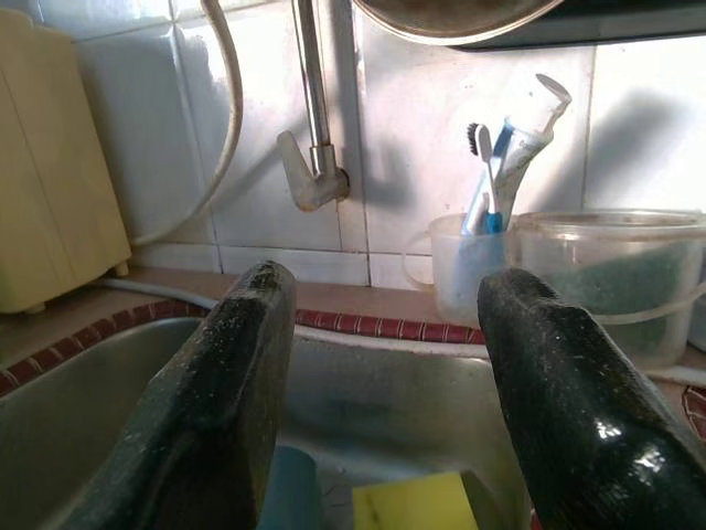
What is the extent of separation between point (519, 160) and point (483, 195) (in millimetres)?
34

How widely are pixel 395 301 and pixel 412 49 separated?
22.2 cm

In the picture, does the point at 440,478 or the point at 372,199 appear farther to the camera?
the point at 372,199

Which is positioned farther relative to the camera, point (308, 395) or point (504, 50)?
point (308, 395)

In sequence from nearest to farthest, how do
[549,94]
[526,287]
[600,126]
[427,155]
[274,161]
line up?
[526,287]
[549,94]
[600,126]
[427,155]
[274,161]

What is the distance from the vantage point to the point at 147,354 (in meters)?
0.444

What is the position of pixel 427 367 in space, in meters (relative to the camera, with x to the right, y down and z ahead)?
(0.058, 0.085, 0.355)

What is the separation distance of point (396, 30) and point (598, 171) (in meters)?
0.194

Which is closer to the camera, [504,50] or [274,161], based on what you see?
[504,50]

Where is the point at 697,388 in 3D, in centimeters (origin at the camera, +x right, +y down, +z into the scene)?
(20.8, 7.7, 26.8)

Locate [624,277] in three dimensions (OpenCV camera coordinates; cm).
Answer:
(15.9, 1.0, 25.9)

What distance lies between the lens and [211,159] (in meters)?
0.483

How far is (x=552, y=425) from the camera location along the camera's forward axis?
64 millimetres

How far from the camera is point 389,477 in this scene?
394 mm

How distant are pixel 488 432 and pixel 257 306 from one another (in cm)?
31.0

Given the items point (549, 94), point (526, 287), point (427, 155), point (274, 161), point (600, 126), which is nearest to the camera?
point (526, 287)

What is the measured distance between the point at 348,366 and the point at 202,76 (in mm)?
326

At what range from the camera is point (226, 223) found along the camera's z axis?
50.4 cm

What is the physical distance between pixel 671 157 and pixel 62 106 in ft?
1.827

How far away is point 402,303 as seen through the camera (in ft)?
1.371

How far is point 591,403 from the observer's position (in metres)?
0.058

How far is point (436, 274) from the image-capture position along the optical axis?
14.65 inches

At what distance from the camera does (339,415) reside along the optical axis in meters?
0.411
